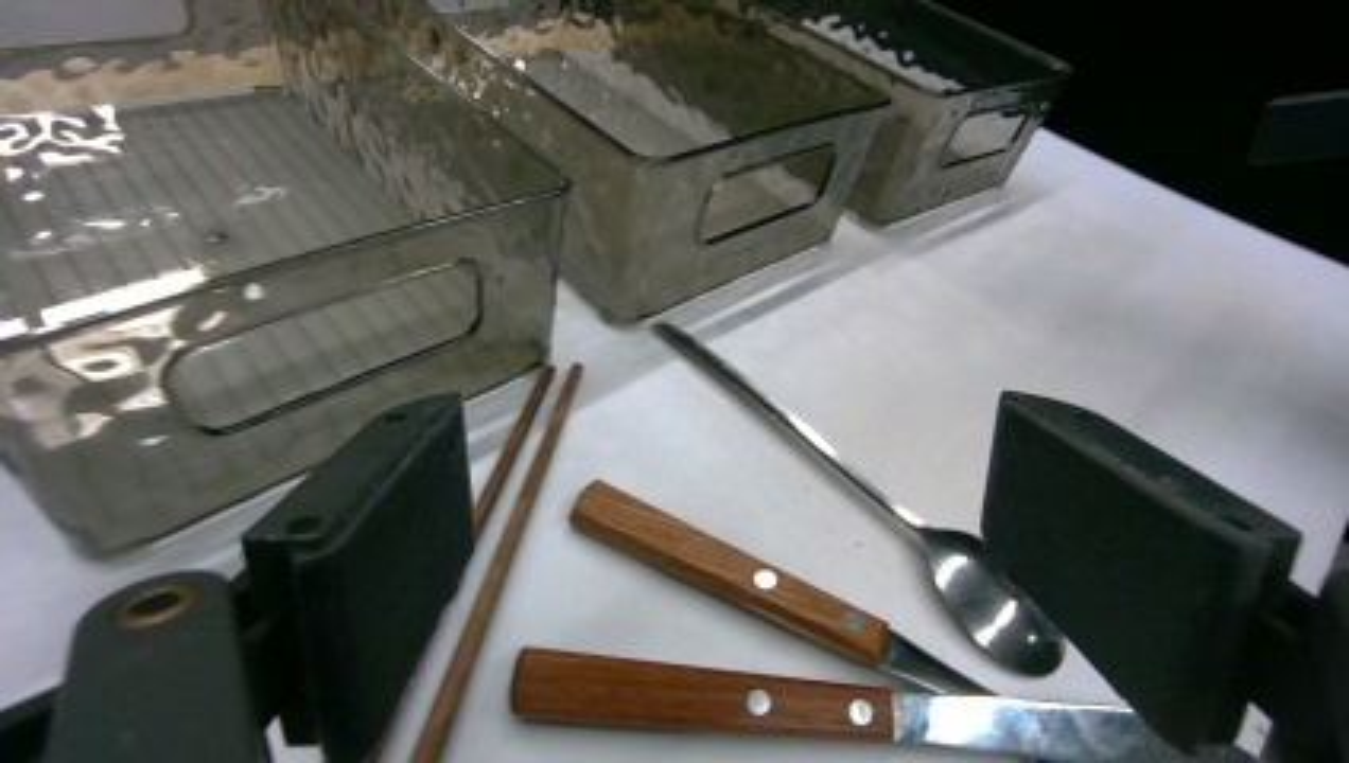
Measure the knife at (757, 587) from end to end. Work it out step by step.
Physical size ≈ 12.5 cm
Edges: (577, 499), (969, 691)
Apparent size = √((969 - 577)² + (691 - 499)²) = 436 px
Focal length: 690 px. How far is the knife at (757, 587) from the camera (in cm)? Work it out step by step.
Depth = focal length × physical size / apparent size = 690 × 12.5 / 436 = 19.8 cm
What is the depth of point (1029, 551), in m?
0.088
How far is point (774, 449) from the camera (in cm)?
25.5
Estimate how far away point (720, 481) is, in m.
0.240
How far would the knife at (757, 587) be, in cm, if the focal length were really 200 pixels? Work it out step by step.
Depth = focal length × physical size / apparent size = 200 × 12.5 / 436 = 5.7 cm
